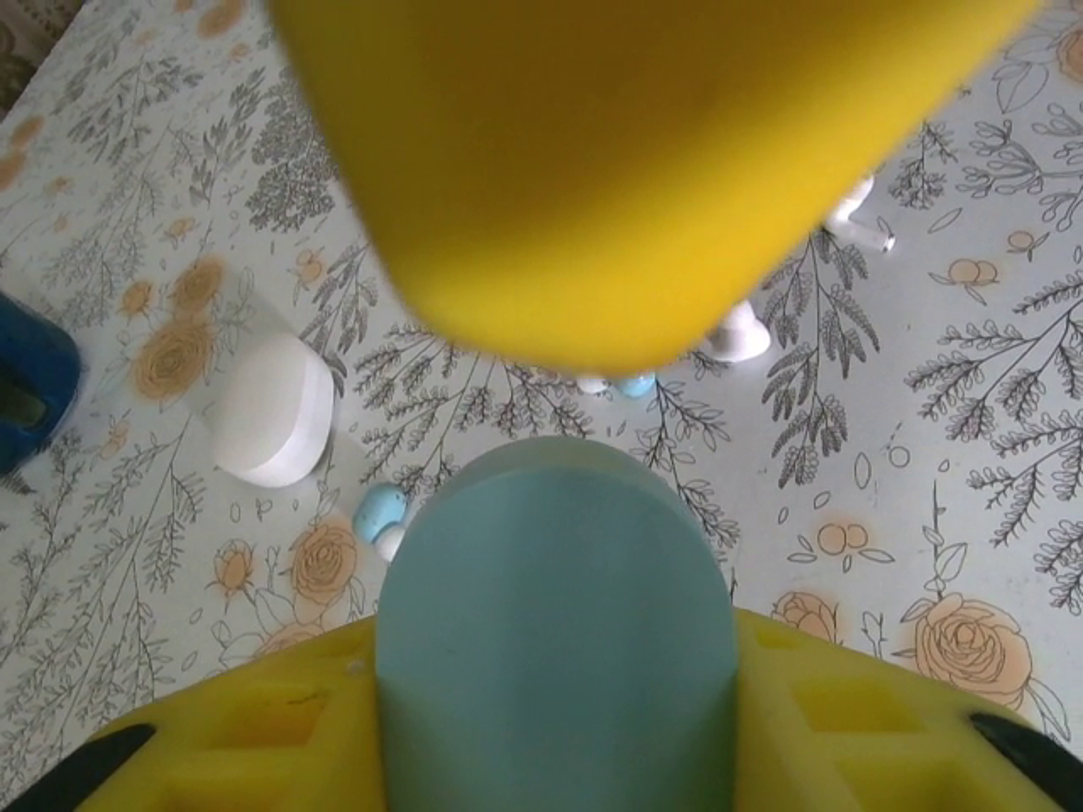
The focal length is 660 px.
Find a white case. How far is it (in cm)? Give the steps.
Pixel: (271, 406)
Edges: (243, 478), (305, 343)
Size in the image = sqrt((305 - 243)^2 + (478 - 343)^2) = 149 px
True size: about 5.5 cm
Distance = focal length * true size / size in the image = 660 * 5.5 / 149 = 24.4 cm
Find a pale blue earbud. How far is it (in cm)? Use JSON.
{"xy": [378, 508], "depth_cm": 22.3}
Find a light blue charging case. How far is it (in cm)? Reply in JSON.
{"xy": [559, 625], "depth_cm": 6.8}
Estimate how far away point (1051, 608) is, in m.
0.17
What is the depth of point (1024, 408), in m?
0.19
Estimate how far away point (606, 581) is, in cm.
6.8
